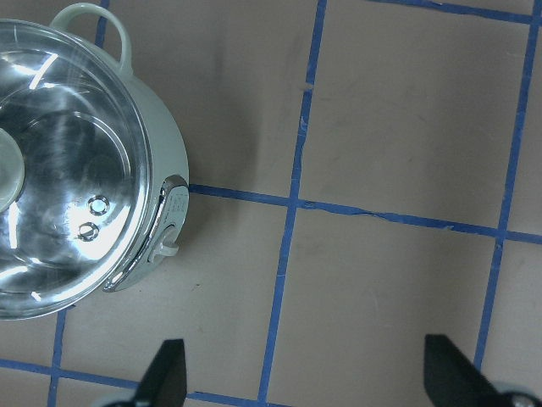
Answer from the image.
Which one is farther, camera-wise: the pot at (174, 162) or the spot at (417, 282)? The spot at (417, 282).
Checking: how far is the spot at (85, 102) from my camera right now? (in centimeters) Around 39.2 centimeters.
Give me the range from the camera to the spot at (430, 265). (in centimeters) Around 44.0 centimeters.
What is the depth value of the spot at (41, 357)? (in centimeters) Around 45.7 centimeters.
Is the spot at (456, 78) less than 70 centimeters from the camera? Yes.
